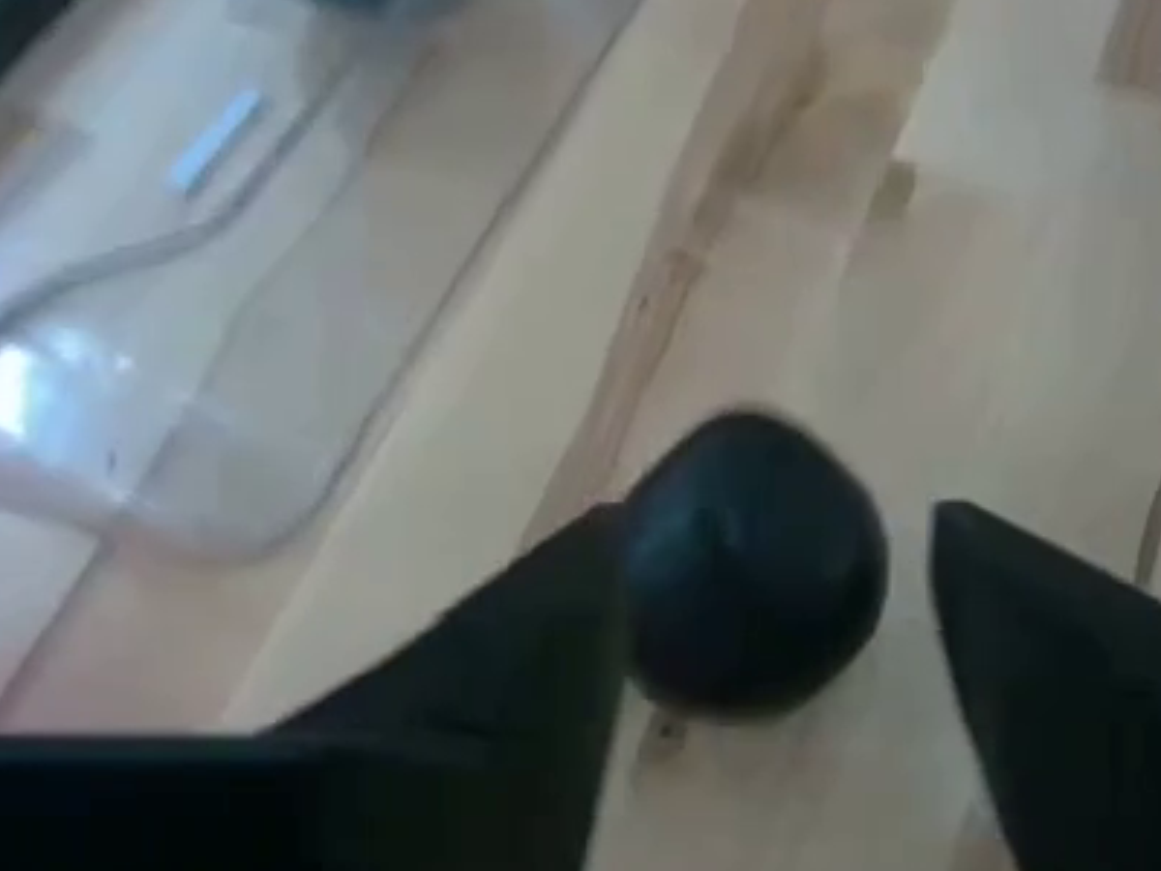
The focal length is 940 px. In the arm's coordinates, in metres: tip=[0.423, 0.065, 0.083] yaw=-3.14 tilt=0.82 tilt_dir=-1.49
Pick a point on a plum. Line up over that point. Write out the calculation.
Plum: at (753, 602)
Going straight down, the gripper lands at: (789, 627)
Error right in the image ~ -0.006 m
Error up in the image ~ 0.004 m
Image right, in the arm's axes = (cos(yaw), sin(yaw)) = (cos(-3.14), sin(-3.14)) = (-1.000, -0.002)
Image up, in the arm's axes = (-sin(yaw), cos(yaw)) = (0.002, -1.000)
Move = error right * image right + error up * image up = -0.006 * (-1.000, -0.002) + 0.004 * (0.002, -1.000) = (0.006, -0.004) m
Goal = tip + move = (0.423, 0.065) + (0.006, -0.004) = (0.429, 0.061) m
Length of the move = sqrt(0.006**2 + (-0.004)**2) = 0.007 m
Lined up before moving (within 0.02 m)? 0.007 < 0.02, so yes
